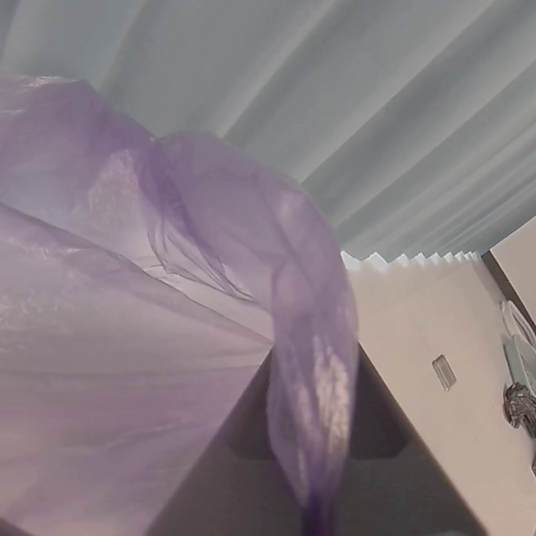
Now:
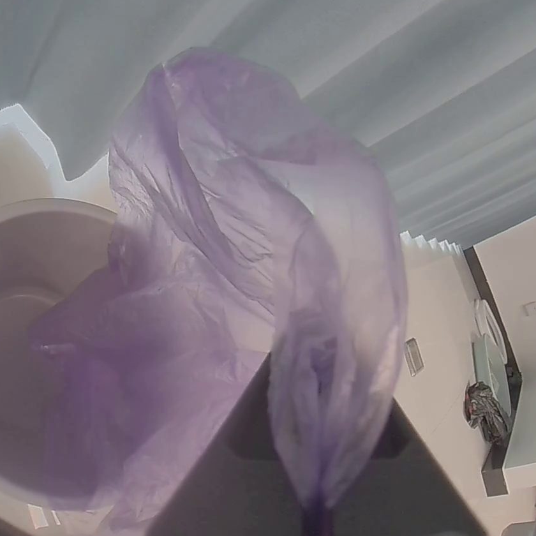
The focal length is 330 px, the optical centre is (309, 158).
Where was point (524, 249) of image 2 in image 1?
out of view
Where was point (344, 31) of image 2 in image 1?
[324, 129]
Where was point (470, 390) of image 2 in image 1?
[507, 392]
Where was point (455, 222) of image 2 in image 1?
[466, 234]
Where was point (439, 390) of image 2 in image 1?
[477, 396]
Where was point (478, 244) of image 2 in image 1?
[493, 248]
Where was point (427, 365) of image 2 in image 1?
[459, 377]
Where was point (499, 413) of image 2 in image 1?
out of view
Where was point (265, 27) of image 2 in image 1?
[257, 134]
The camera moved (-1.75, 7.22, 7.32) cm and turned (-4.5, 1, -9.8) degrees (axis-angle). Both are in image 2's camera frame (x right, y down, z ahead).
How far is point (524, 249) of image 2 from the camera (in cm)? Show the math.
Match in image 1: out of view, so can't triangulate
Estimated depth ~ 185.8 cm
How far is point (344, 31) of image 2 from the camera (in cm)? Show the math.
Match in image 1: (324, 129)
Lens distortion: too large to triangulate
Estimated depth ~ 34.8 cm
